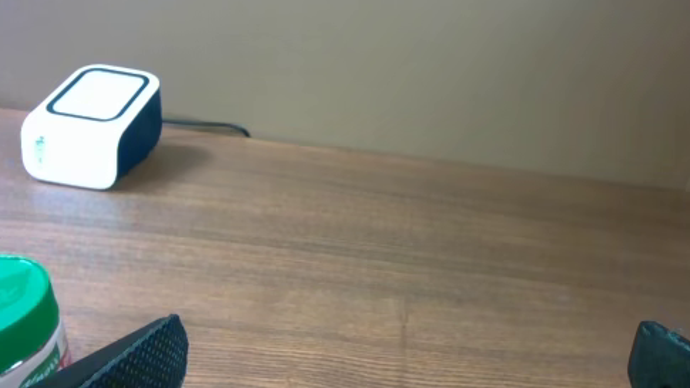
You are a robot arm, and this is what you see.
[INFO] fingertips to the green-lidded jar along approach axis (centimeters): 8.0
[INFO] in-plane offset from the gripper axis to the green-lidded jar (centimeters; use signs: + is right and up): (-17.6, -8.2)
